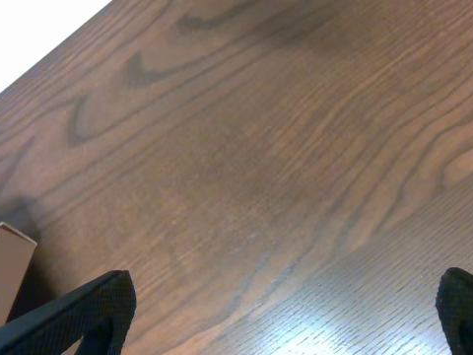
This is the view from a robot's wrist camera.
The off-center distance of the box at pixel (x=3, y=248) from the gripper centerline is 0.270 meters left.
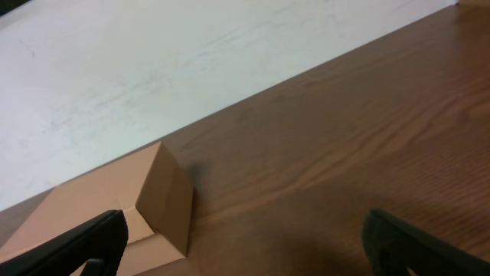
The off-center distance of the box at pixel (x=140, y=185) from the gripper centerline is 0.119 meters left.
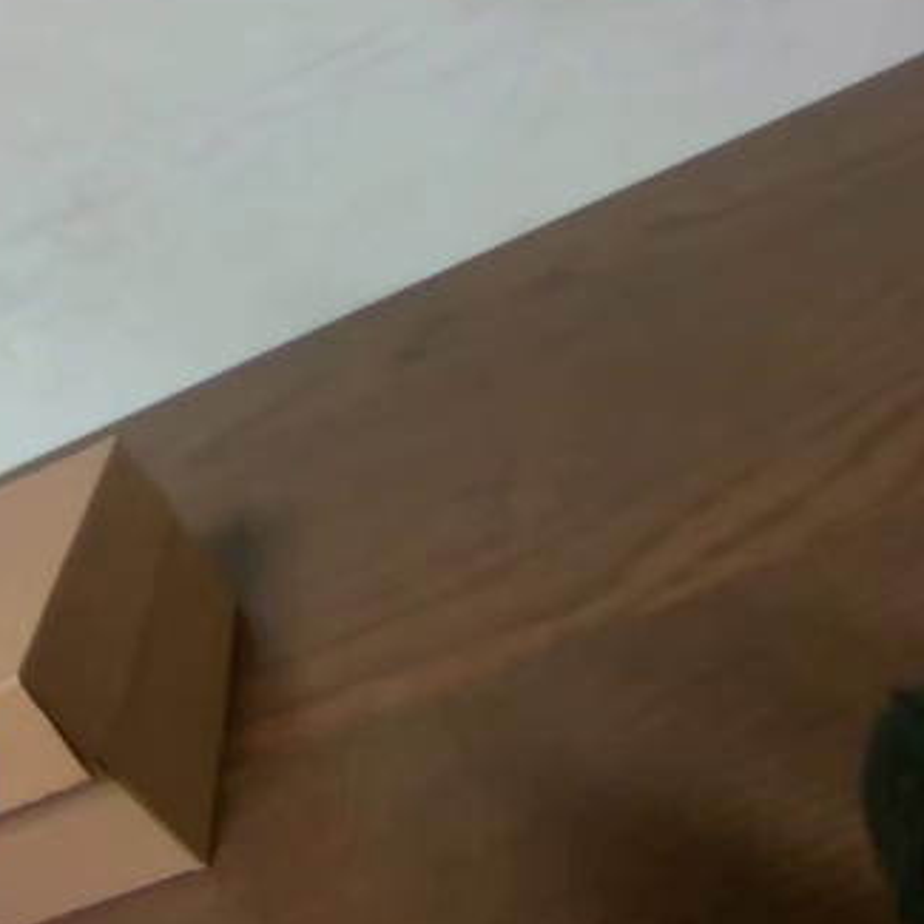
The off-center distance of the box at pixel (x=38, y=598) from the gripper centerline is 0.119 meters left.
